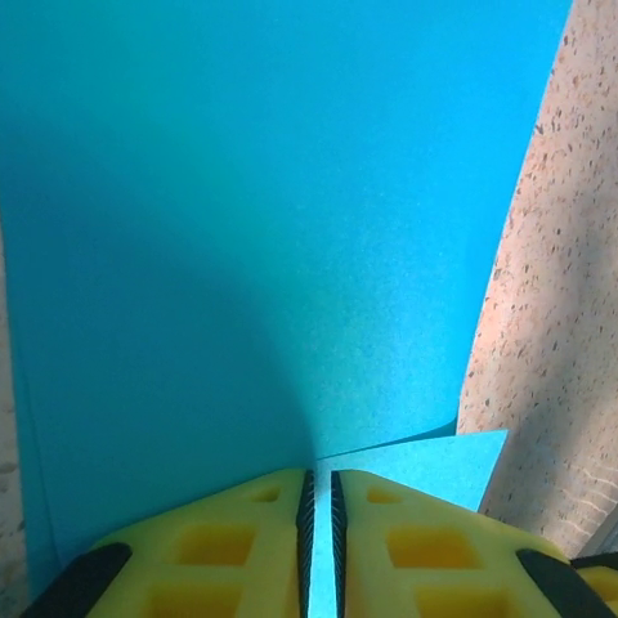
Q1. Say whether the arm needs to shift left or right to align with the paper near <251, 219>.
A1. left

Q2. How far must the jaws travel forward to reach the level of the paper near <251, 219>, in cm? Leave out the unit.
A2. 0.5

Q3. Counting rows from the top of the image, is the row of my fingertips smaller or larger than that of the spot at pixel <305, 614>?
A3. smaller

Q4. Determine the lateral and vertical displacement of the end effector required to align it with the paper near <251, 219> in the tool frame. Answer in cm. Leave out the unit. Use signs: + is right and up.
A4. -1.1, 5.1

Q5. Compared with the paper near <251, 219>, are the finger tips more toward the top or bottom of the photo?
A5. bottom

